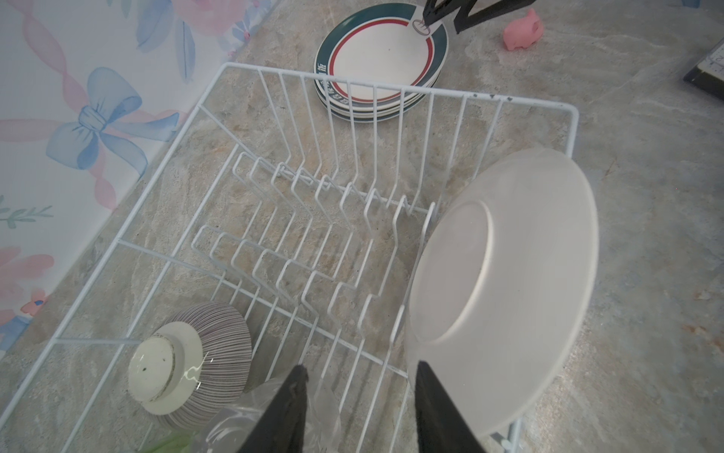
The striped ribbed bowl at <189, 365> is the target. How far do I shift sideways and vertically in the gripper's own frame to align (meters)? Left by 0.140 meters / down by 0.104 meters.
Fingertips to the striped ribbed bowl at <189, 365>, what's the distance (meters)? 0.195 meters.
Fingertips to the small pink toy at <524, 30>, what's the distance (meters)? 0.424 meters.
